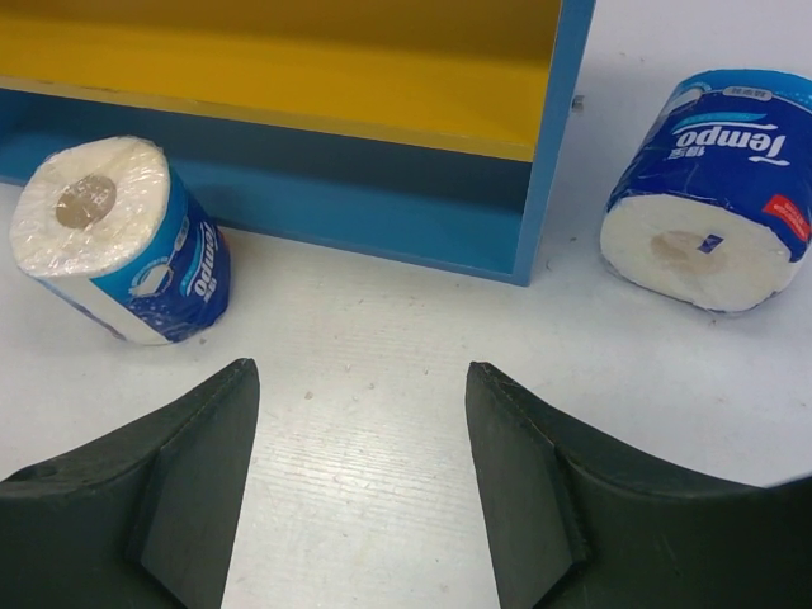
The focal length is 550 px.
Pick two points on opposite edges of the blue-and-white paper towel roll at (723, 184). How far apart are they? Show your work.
Real size ≈ 14.0 cm
Edge pixels: (682, 299), (764, 71)
Size in pixels = √((764 - 682)² + (299 - 71)²) = 242 px
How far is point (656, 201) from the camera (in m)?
0.30
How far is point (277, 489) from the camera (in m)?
0.35
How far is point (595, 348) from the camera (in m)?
0.36
